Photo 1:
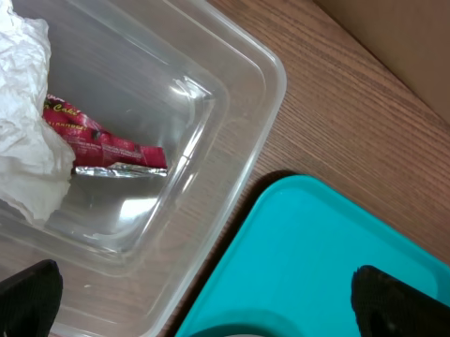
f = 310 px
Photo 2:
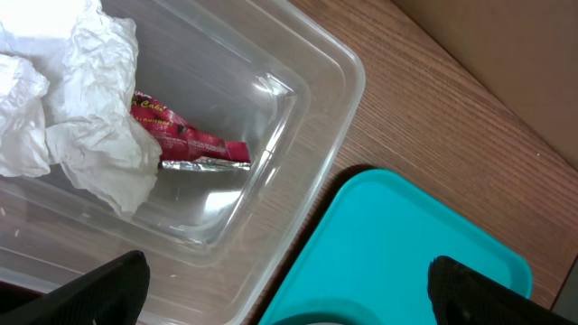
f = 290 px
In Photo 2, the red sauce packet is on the left.
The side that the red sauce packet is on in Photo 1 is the left.
